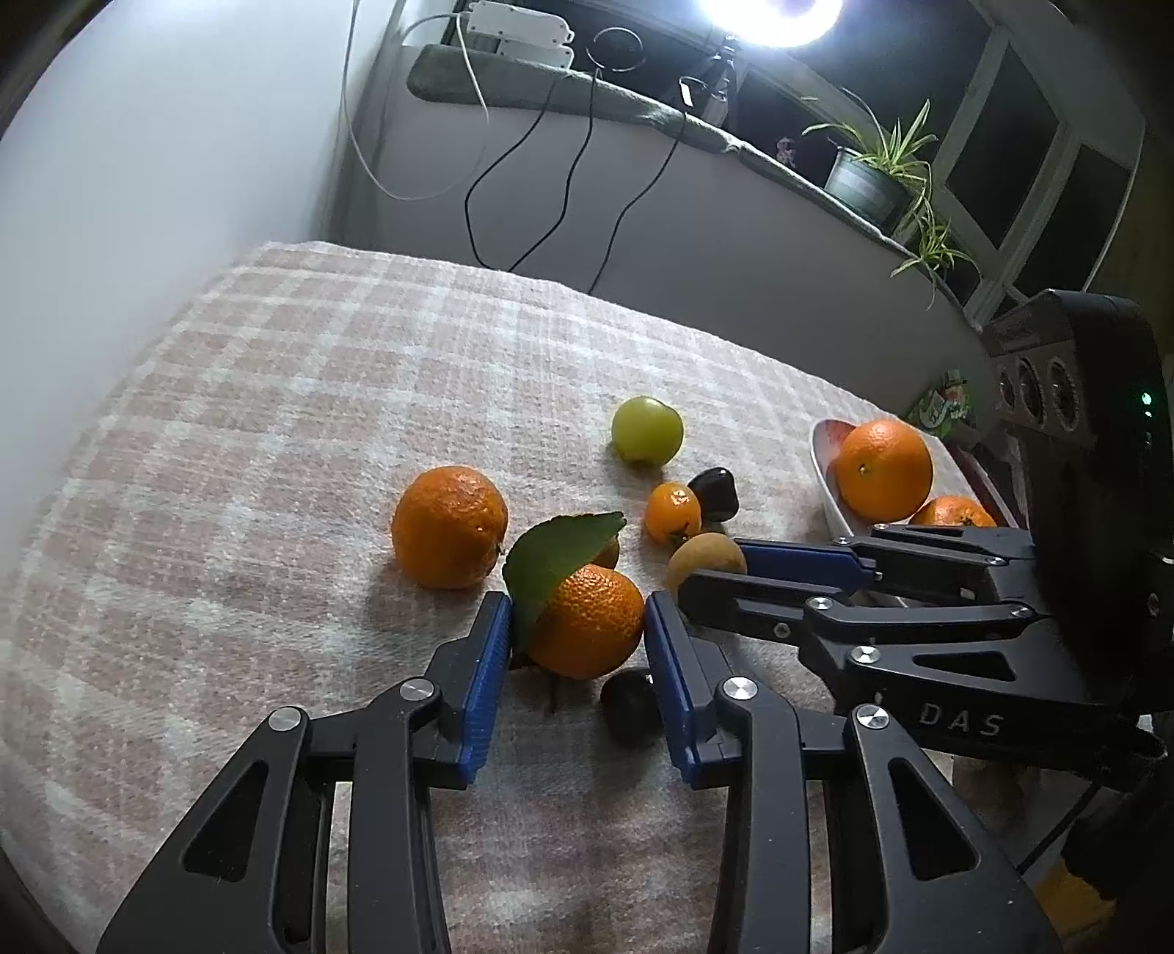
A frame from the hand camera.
Is the green fruit located at 646,428 more than 2.3 centimeters in width?
a. No b. Yes
Answer:
b.
Looking at the small orange fruit located at 450,518, how wide is it?
a. 4.9 centimeters b. 3.3 centimeters
Answer:
b.
What depth would a depth sensor at the camera report for the green fruit located at 646,428?
a. 55.5 centimeters b. 91.9 centimeters c. 33.5 centimeters d. 20.2 centimeters
Answer:
d.
Could you work out the distance between the small orange fruit located at 450,518 and the dark fruit located at 715,488?
a. 4.8 centimeters b. 19.5 centimeters c. 7.7 centimeters d. 12.2 centimeters
Answer:
d.
Which is closer to where the photo was taken from, the small orange fruit located at 450,518 or the dark fruit located at 715,488?
a. the small orange fruit b. the dark fruit
Answer:
a.
